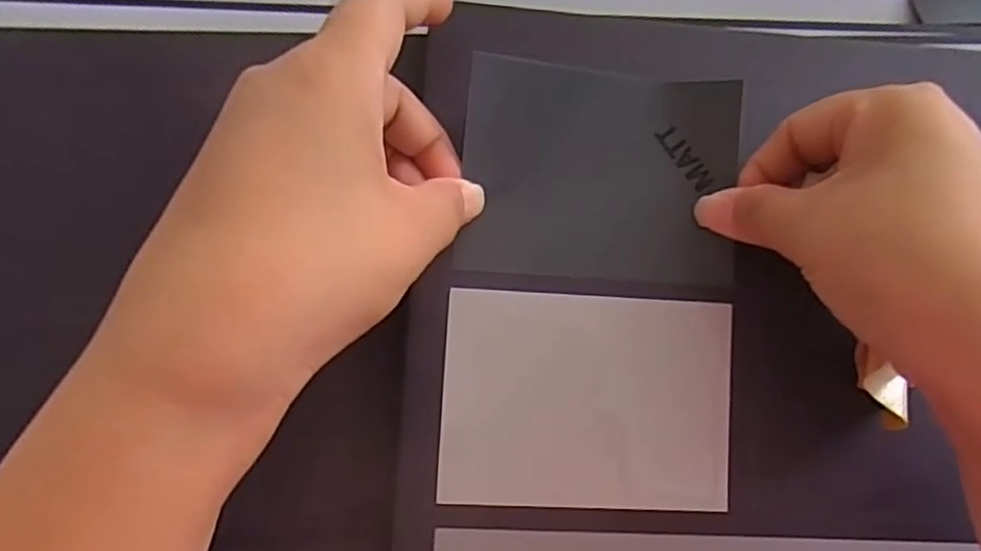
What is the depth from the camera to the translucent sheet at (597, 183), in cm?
25.8
